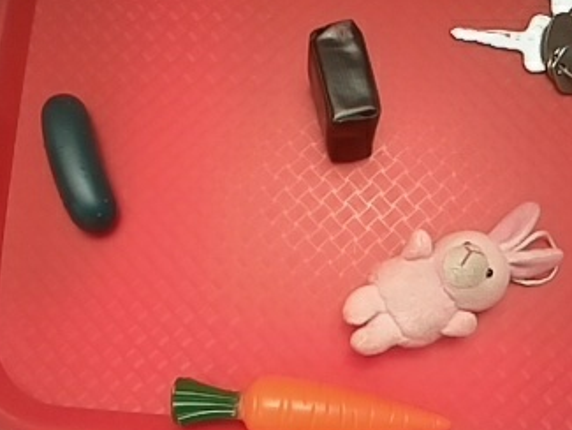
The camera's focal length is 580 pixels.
If you stretched a string from the spot at column 393, row 235 straight to the pink plush bunny at column 451, row 288, how long would it be (inches)?
roughly 1.9 in

Report the depth difference of the spot at column 558, row 50 with respect to the toy carrot at column 314, row 407. Report lengths in inches.
roughly 2.0 in

Who's farther from the camera here, the dark blue-grey capsule at column 80, row 164 or the pink plush bunny at column 451, row 288?
the dark blue-grey capsule

From this vantage point, how far off is the black box at column 344, row 88 (inches)?
roughly 10.2 in

